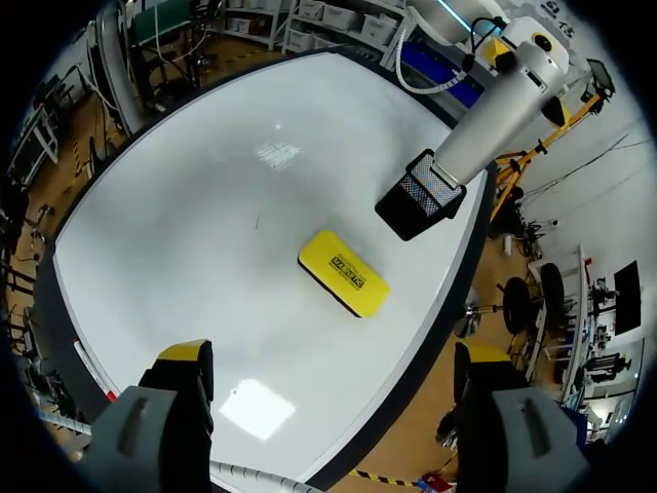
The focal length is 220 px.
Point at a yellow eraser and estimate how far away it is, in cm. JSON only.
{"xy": [326, 259], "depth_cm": 24.3}
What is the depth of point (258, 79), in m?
0.340
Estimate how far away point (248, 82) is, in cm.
33.1
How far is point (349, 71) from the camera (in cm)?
42.9
